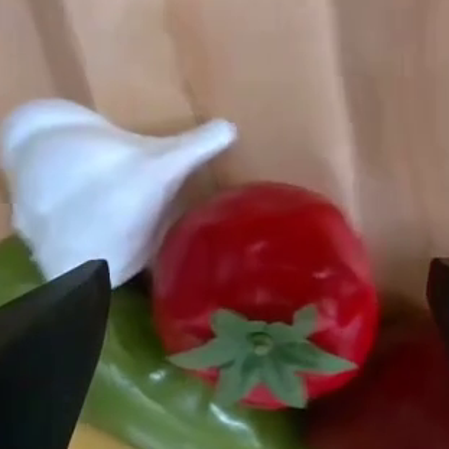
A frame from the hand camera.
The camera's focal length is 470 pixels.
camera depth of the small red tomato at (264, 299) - 0.123 m
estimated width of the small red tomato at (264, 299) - 0.066 m
